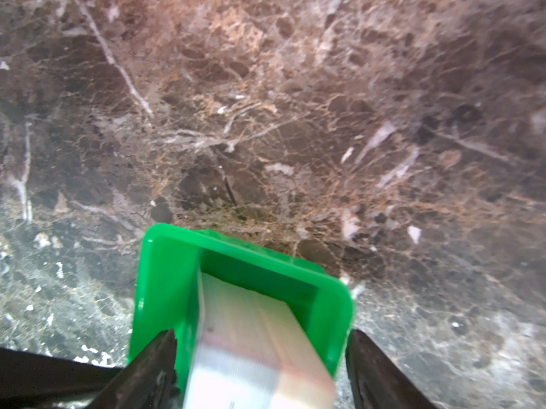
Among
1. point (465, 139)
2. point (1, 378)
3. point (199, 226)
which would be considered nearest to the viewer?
point (1, 378)

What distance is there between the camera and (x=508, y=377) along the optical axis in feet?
0.382

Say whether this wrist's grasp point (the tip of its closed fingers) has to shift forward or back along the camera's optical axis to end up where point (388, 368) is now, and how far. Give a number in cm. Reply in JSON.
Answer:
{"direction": "back", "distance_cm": 2.3}

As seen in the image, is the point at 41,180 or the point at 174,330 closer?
the point at 174,330

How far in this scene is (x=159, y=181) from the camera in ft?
0.468

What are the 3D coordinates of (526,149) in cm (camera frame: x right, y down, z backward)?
(11.0, -2.2, -10.8)

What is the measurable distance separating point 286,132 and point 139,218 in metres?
0.108

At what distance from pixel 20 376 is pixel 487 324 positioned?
0.201 meters

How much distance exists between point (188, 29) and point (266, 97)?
0.195 ft

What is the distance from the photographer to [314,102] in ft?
0.400

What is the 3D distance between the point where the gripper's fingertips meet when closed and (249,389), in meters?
0.020

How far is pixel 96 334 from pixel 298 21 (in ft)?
0.777

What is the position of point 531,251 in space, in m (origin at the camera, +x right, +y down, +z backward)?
(0.117, 0.020, -0.111)

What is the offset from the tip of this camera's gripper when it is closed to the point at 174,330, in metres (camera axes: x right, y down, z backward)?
(-0.047, 0.010, -0.027)

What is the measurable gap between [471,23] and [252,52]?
0.323 ft

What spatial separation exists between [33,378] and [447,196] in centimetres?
18.8

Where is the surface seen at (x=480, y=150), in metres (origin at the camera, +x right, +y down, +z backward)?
(0.094, -0.023, -0.111)

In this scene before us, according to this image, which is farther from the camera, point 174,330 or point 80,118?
point 80,118

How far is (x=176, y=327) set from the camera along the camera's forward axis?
0.121 metres

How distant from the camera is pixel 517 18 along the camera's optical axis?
0.344 feet

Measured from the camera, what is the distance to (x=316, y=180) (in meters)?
0.125

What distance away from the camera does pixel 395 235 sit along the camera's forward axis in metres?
0.120

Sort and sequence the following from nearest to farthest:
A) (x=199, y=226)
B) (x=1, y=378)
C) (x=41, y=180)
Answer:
(x=1, y=378), (x=199, y=226), (x=41, y=180)

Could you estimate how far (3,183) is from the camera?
0.168 metres

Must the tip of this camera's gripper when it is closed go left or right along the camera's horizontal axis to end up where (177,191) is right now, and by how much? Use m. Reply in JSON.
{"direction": "left", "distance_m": 0.053}

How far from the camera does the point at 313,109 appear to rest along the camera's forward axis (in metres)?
0.122

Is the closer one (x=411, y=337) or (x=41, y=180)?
(x=411, y=337)
